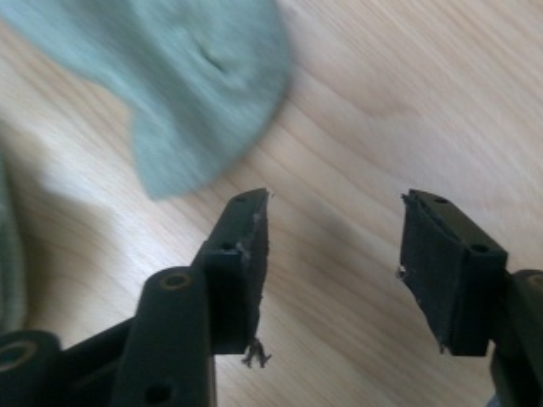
How far off is the surface at x=284, y=150 from whoever took this picture?
(A) 5.3 inches (B) 3.4 inches
A
Camera-to-surface at x=58, y=138 range?
(A) 9.9 inches (B) 1.5 inches (C) 2.8 inches (D) 5.2 inches
D
Is the camera more than 7.7 inches away from the surface at x=306, y=167?
(A) Yes (B) No
B
Tell me the distance between the camera and the surface at x=119, y=267.
(A) 10.6 inches (B) 5.2 inches
B
What's the distance from my viewpoint to the surface at x=145, y=128?
(A) 3.7 inches (B) 5.3 inches (C) 1.9 inches (D) 2.6 inches
B
I'd like the distance from the camera to the surface at x=340, y=262.
(A) 5.2 inches (B) 2.4 inches
A
Compute the depth of the surface at x=330, y=350 in camera coordinates.
(A) 2.6 inches (B) 5.2 inches
B
Based on this photo, what's the distance between the surface at x=145, y=128 and the surface at x=58, y=138?
(A) 1.2 inches (B) 2.6 inches
A
